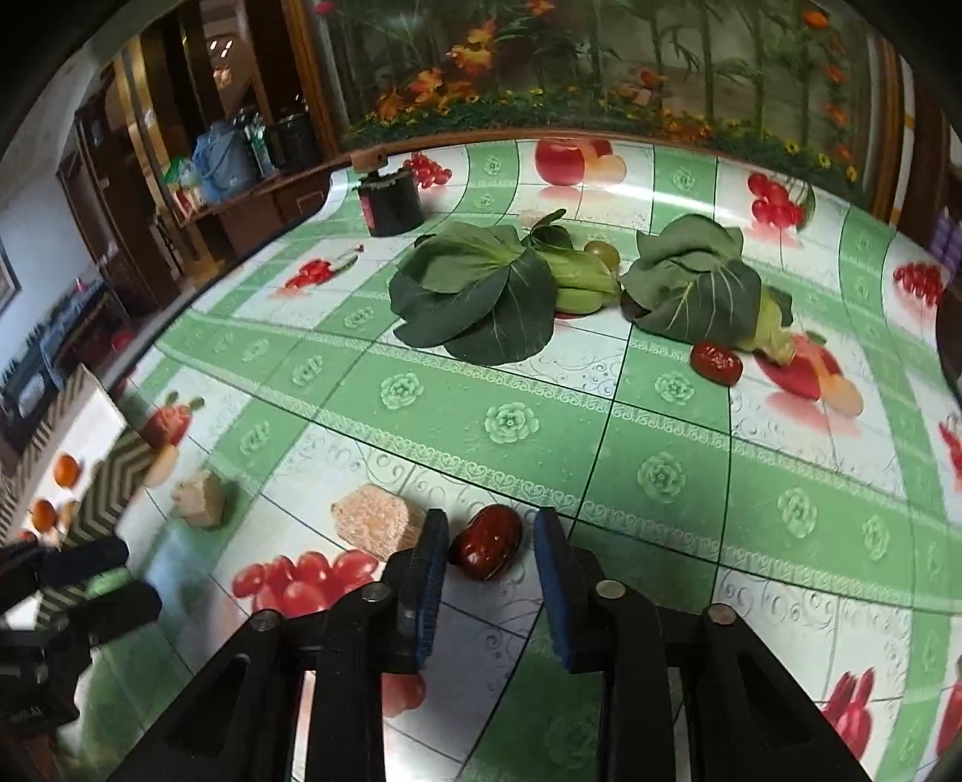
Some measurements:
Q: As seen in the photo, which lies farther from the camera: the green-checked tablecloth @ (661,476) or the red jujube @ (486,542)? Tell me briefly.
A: The more distant is the green-checked tablecloth.
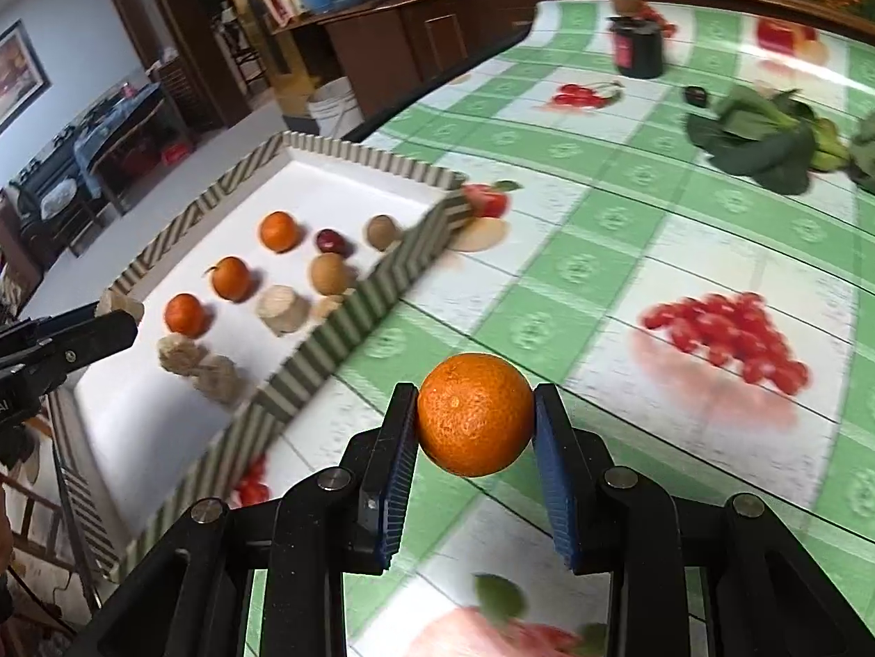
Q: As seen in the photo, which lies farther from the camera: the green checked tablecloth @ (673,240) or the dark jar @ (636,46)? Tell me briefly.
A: The more distant is the dark jar.
